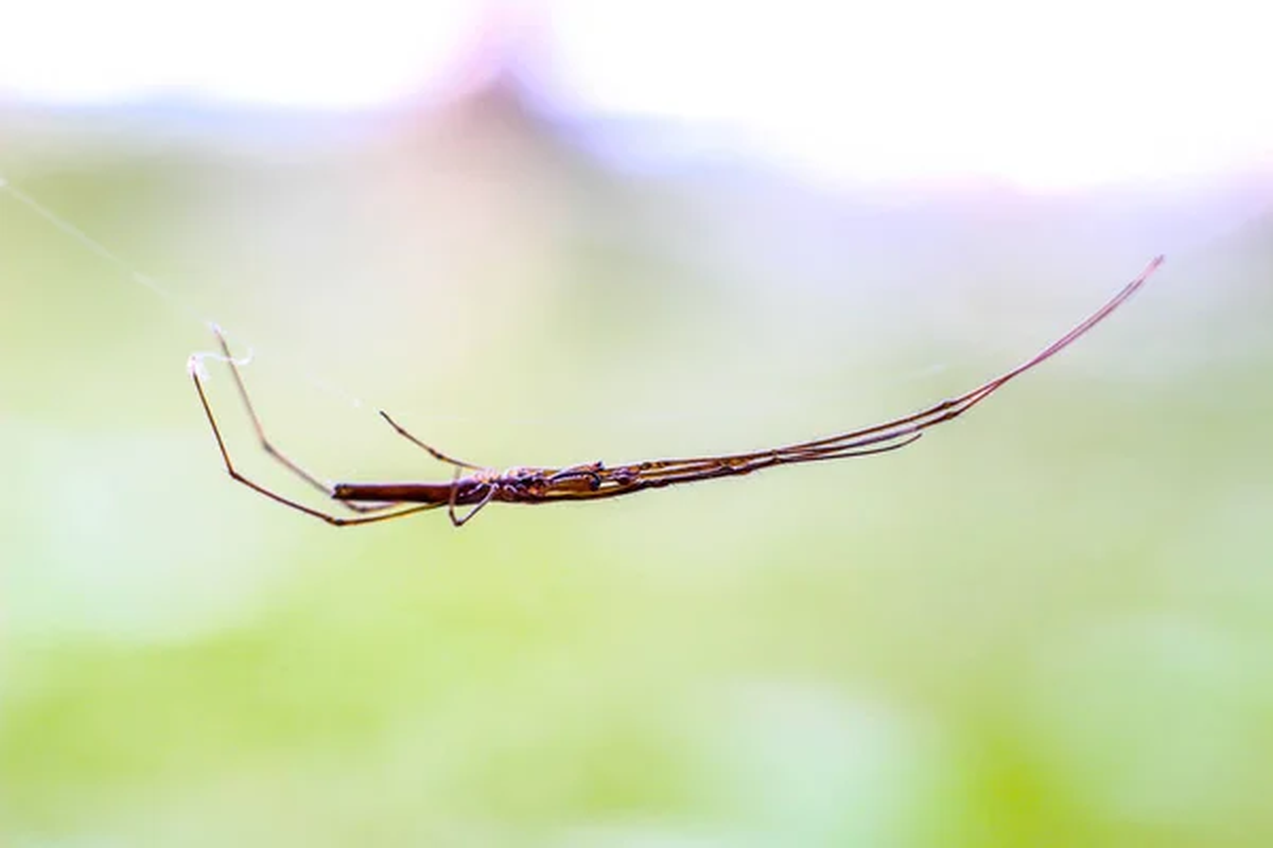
What would a ruler say the long-bodied spider near (x=605, y=478) is, lengthwise (centimeters)?
approx. 4.9 centimeters
Tell me the distance from the viewpoint to the long-bodied spider near (x=605, y=478). I need it in centimeters.
approx. 8.1 centimeters
